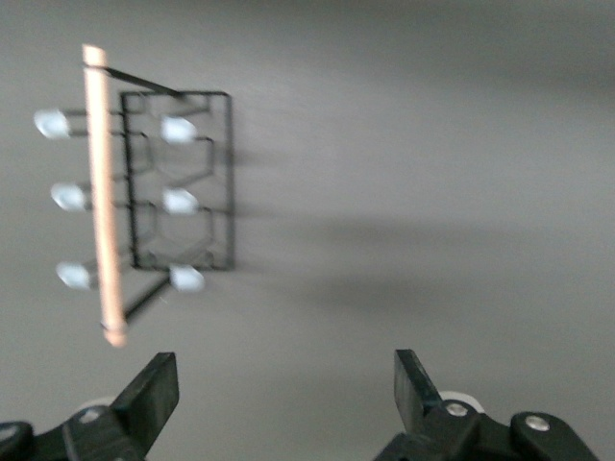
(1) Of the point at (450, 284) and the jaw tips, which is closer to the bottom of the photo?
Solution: The jaw tips
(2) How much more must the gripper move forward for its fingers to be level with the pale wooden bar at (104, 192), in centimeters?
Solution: Roughly 13.4 centimeters
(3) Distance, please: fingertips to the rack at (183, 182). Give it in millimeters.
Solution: Roughly 370 millimeters
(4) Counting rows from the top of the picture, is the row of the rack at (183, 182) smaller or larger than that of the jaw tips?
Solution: Smaller
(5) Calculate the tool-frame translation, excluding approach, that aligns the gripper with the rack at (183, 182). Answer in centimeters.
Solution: Left: 15.3 centimeters, then up: 10.1 centimeters
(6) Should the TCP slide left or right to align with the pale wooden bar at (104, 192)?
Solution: Left
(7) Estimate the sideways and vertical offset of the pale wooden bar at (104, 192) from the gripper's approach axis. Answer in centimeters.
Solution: Left: 15.2 centimeters, then up: 8.4 centimeters
